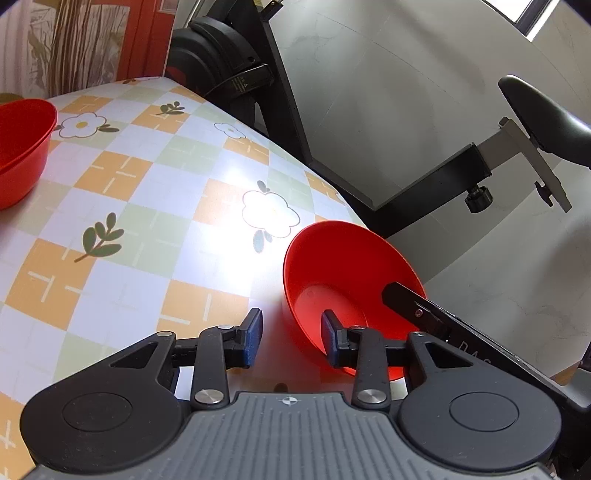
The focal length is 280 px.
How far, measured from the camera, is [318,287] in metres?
0.21

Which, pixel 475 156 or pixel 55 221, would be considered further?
pixel 475 156

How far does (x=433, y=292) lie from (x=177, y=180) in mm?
780

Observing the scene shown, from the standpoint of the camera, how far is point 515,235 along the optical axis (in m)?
0.52

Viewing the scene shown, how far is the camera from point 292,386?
162 millimetres

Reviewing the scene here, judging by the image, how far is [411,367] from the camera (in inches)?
3.14

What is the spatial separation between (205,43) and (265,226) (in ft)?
1.73

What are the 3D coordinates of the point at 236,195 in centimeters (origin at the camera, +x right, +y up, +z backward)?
(-4.8, 4.9, -24.3)

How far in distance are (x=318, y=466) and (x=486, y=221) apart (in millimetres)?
827

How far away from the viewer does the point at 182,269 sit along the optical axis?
0.582ft

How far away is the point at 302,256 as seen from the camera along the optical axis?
0.19 meters

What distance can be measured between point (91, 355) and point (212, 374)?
0.11 metres

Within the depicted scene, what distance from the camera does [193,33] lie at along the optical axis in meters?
0.47

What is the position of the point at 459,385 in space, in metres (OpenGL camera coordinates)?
(0.044, -0.036, -0.056)

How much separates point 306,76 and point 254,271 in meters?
0.72

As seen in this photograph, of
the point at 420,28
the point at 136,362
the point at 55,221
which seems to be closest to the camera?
the point at 136,362

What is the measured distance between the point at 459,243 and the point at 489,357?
75.4 centimetres

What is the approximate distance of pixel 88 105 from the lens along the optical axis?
0.770 ft

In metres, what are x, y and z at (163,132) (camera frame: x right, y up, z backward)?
(-0.135, 0.125, -0.254)

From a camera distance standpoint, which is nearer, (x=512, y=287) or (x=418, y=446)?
(x=418, y=446)

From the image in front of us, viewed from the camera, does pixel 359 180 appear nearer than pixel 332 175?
No

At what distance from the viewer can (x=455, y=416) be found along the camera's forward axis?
4.6 centimetres

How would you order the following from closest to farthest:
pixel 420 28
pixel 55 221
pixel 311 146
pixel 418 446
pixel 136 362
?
pixel 418 446
pixel 136 362
pixel 55 221
pixel 420 28
pixel 311 146
